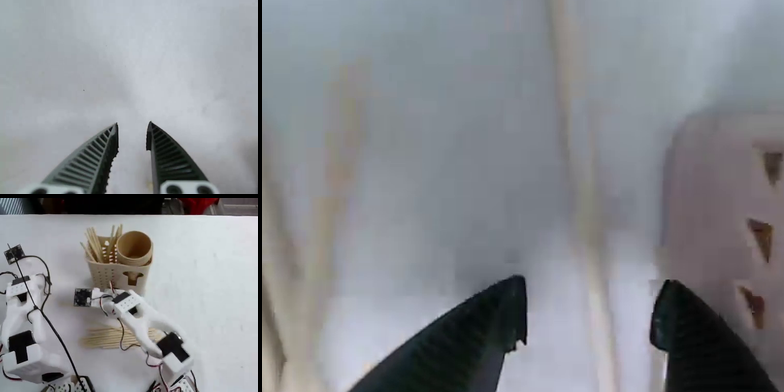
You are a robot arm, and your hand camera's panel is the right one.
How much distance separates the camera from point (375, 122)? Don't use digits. twelve centimetres
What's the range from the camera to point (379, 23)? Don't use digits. eleven centimetres
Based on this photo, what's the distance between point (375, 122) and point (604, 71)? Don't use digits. six centimetres
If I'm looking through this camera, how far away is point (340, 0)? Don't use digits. eleven centimetres
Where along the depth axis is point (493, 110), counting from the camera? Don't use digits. twelve centimetres
